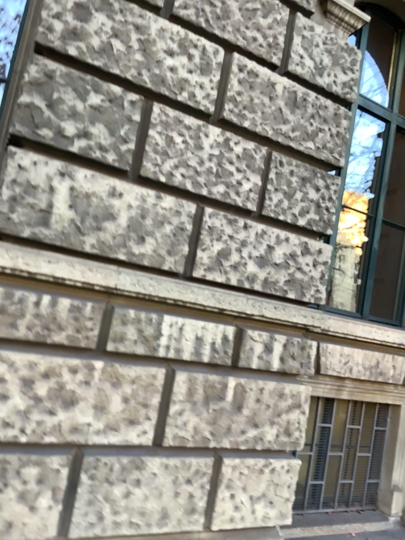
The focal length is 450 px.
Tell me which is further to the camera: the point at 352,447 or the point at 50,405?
the point at 352,447

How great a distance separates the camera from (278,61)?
3.12 m

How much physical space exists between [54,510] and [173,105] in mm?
2369

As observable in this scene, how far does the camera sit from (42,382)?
235cm

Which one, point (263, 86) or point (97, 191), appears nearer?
point (97, 191)

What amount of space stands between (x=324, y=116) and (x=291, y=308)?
142cm

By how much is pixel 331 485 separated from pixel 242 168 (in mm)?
2872

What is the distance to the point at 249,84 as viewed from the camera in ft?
9.82

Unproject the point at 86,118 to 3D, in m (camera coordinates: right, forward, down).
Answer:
(-0.64, 2.49, -0.81)

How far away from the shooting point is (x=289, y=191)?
313cm

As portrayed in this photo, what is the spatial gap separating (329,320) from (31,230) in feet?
7.30

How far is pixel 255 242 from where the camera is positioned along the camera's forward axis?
9.81ft

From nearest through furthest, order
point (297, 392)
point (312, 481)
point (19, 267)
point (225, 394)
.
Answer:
point (19, 267)
point (225, 394)
point (297, 392)
point (312, 481)

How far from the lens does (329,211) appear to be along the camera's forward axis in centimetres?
329

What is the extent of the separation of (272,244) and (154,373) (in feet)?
3.78

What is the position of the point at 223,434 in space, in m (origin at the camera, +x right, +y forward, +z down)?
(0.14, 2.86, 1.08)

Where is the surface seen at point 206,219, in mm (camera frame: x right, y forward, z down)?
(31, 2826, -280)

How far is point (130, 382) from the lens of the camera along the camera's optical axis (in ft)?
8.48

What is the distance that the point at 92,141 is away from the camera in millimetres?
2502

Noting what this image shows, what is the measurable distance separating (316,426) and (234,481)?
4.06ft

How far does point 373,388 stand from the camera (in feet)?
12.8

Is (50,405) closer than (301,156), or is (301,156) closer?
(50,405)

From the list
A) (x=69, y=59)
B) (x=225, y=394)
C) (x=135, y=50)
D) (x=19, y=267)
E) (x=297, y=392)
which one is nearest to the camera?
(x=19, y=267)
